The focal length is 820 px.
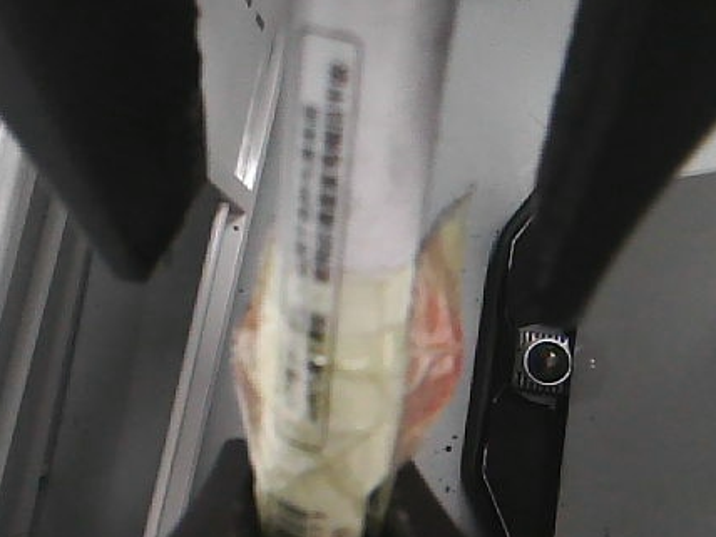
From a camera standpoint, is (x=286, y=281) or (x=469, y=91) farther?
(x=469, y=91)

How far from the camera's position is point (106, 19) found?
0.244 ft

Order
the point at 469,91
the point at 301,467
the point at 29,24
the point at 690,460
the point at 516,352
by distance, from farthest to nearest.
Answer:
the point at 469,91
the point at 516,352
the point at 690,460
the point at 301,467
the point at 29,24

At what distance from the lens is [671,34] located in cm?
5.5

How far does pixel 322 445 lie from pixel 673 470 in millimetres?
626

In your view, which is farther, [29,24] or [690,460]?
[690,460]

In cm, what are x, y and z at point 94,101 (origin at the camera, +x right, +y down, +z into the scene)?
(-2.4, -1.5, 7.3)

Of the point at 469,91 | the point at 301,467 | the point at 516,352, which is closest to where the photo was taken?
the point at 301,467

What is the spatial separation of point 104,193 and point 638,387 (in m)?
0.701

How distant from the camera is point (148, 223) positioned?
8.7 centimetres

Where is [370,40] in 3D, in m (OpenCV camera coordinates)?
(0.001, -0.018, 0.066)

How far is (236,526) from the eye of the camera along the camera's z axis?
0.087 m

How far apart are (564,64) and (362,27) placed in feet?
0.052

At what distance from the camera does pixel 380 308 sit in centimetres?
7.7

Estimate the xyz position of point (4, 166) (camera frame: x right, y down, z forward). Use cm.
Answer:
(-11.1, -3.2, 25.5)

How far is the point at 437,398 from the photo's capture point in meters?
0.102

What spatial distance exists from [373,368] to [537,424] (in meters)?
0.870

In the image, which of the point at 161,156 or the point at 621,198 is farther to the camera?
the point at 161,156

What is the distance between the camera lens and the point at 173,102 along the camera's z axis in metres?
0.091

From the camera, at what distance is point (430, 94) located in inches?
2.79

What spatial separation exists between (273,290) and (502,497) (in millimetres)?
906

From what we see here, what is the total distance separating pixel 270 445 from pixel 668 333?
0.650m

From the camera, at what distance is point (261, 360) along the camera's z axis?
8.4cm
